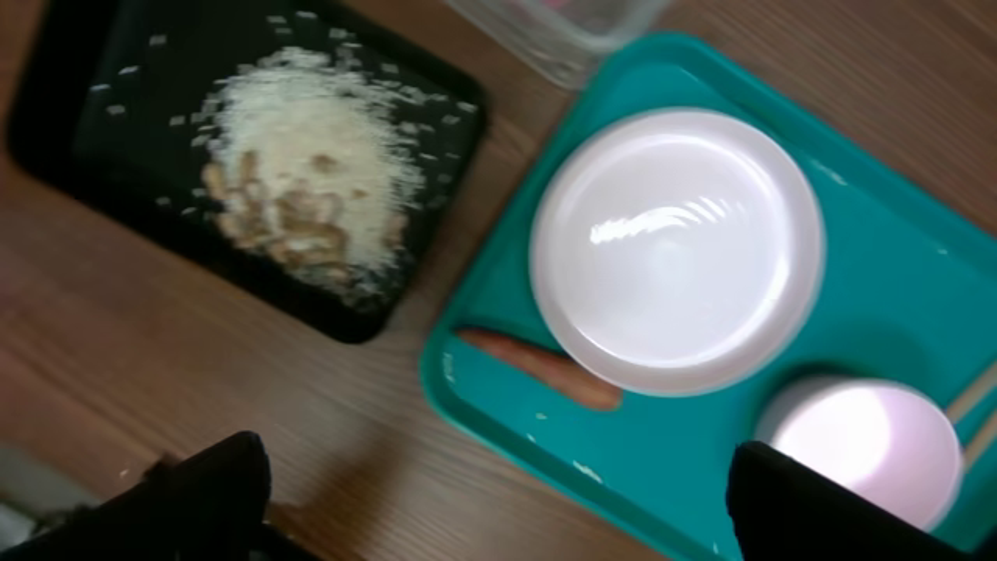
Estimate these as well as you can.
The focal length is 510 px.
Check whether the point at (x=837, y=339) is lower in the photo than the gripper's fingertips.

No.

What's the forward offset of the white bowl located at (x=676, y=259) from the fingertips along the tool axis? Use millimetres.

245 mm.

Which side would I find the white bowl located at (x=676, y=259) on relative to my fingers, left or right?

Right.

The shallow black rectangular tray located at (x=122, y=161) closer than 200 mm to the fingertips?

No.

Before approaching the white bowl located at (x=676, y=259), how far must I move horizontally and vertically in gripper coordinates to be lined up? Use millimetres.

Right by 120 mm and down by 65 mm.

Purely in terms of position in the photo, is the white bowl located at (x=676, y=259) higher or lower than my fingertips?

Higher.

